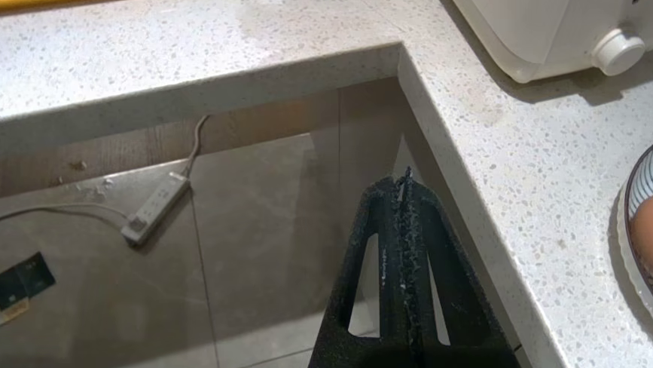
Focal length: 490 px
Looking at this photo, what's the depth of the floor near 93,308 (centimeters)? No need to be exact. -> 112 centimeters
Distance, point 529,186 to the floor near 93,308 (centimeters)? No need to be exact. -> 108 centimeters
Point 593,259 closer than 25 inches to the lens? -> yes
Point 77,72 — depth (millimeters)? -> 370 millimeters
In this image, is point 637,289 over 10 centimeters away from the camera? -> yes
